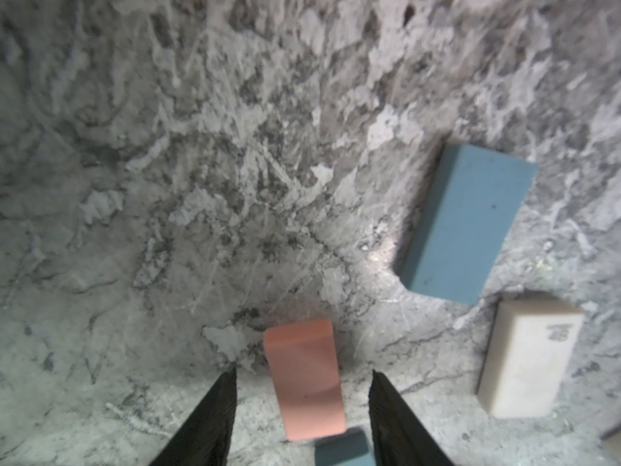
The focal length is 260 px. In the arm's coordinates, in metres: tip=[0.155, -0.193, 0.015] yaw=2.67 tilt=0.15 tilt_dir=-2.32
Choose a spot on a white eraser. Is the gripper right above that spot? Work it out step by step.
White eraser: at (526, 359)
Where the gripper would land: (298, 385)
Error right in the picture ~ 0.083 m
Error up in the picture ~ 0.010 m
Picture right, in the arm's axes = (cos(yaw), sin(yaw)) = (cos(2.67), sin(2.67)) = (-0.891, 0.454)
Picture up, in the arm's axes = (-sin(yaw), cos(yaw)) = (-0.454, -0.891)
Move = error right * picture right + error up * picture up = 0.083 * (-0.891, 0.454) + 0.010 * (-0.454, -0.891) = (-0.078, 0.029) m
Target = tip + move = (0.155, -0.193) + (-0.078, 0.029) = (0.077, -0.164) m
Distance to move = sqrt((-0.078)**2 + 0.029**2) = 0.083 m
Lined up (within 0.02 m)? 0.083 >= 0.02, so no
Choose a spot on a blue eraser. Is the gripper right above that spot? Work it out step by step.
Blue eraser: at (465, 225)
Where the gripper would land: (298, 385)
Error right in the picture ~ 0.050 m
Error up in the picture ~ 0.057 m
Picture right, in the arm's axes = (cos(yaw), sin(yaw)) = (cos(2.67), sin(2.67)) = (-0.891, 0.454)
Picture up, in the arm's axes = (-sin(yaw), cos(yaw)) = (-0.454, -0.891)
Move = error right * picture right + error up * picture up = 0.050 * (-0.891, 0.454) + 0.057 * (-0.454, -0.891) = (-0.070, -0.028) m
Target = tip + move = (0.155, -0.193) + (-0.070, -0.028) = (0.085, -0.221) m
Distance to move = sqrt((-0.070)**2 + (-0.028)**2) = 0.075 m
Lined up (within 0.02 m)? 0.075 >= 0.02, so no
